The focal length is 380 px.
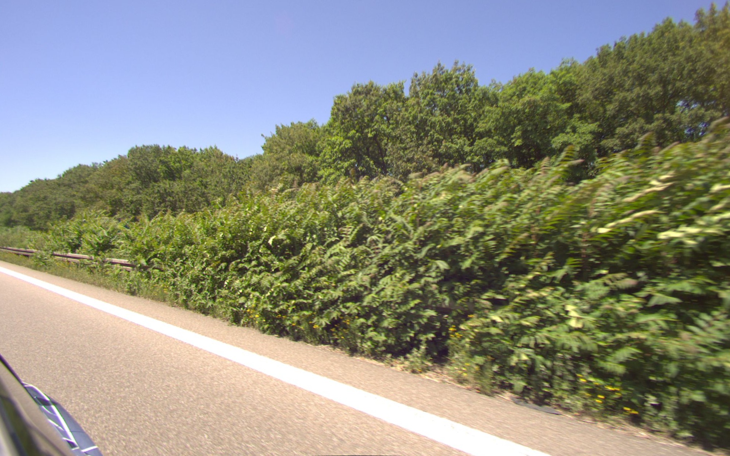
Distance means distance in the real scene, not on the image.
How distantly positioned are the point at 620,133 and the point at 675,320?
31.8 metres

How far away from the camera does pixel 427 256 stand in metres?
4.47

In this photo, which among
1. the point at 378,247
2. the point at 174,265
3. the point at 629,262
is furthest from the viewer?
the point at 174,265

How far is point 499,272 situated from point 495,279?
9cm

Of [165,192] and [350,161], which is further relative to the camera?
[165,192]

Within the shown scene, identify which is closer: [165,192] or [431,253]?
[431,253]

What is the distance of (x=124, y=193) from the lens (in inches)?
3075

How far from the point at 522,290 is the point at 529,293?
128 mm

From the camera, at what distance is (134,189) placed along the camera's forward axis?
75.9 metres

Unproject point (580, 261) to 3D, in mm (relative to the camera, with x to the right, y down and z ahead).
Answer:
(2189, 335, 3764)

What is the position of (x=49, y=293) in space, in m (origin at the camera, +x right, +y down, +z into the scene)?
(-7.82, 1.64, 9.59)

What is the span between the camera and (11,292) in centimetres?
967

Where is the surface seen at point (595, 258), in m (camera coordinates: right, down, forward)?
(2.34, 0.30, 3.75)

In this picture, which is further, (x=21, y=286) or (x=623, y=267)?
(x=21, y=286)

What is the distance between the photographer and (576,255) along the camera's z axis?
151 inches

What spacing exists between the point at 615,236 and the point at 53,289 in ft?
41.6

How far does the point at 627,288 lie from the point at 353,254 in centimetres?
300

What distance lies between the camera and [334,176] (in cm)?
4707

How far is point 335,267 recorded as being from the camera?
17.9 ft

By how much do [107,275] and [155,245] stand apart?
235 cm

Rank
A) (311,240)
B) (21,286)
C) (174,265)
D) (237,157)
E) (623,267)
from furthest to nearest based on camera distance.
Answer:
(237,157), (21,286), (174,265), (311,240), (623,267)

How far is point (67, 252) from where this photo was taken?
581 inches

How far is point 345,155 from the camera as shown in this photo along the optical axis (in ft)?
142
